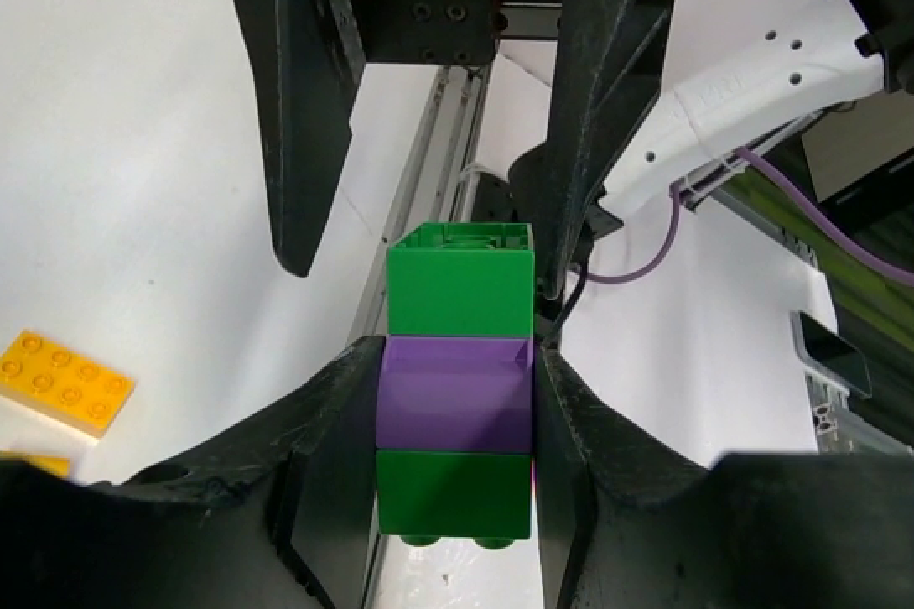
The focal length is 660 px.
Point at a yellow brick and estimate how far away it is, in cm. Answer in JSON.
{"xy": [37, 373], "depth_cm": 34.8}
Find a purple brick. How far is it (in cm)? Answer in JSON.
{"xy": [455, 393], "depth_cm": 13.3}
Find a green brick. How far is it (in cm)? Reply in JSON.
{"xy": [458, 279], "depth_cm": 14.1}
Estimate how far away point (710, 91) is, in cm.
43.8
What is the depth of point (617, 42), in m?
0.138
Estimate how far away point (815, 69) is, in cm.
40.5
